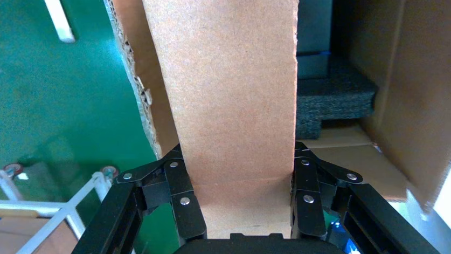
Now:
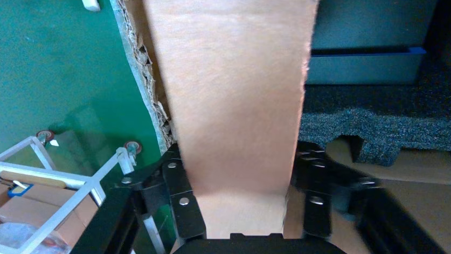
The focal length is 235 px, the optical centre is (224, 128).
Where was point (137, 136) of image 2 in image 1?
[113, 161]
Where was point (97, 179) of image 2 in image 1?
[73, 205]
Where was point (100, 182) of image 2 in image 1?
[76, 208]
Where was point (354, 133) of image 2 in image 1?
hidden
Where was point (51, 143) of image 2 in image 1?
[20, 176]
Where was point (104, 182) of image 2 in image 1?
[80, 208]
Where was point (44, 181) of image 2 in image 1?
[14, 212]
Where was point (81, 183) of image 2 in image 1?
[55, 210]
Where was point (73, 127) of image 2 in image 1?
[44, 158]
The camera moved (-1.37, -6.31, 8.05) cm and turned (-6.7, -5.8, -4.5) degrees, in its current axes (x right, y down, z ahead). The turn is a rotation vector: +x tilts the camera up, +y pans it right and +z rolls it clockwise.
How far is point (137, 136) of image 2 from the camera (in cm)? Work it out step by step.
Same point in image 1: (113, 161)
Lens distortion: small
With the camera's turn undone = (113, 161) rotated by (6.7, 5.8, 4.5) degrees = (140, 125)
Parallax in y = 125 - 136 = -11 px
Pixels from centre = 125 - 128 = -3 px
Depth = (focal length · move down - pixels from centre · move ahead) / parallax = (235 · (-6.31) - (-3) · 8.05) / (-11) = (-1482.85 - (-24.15)) / (-11) = -1458.7 / (-11) = 132.6 cm
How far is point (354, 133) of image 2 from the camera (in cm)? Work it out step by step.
Same point in image 1: hidden, so can't triangulate
Estimated depth ≈ 27.7 cm
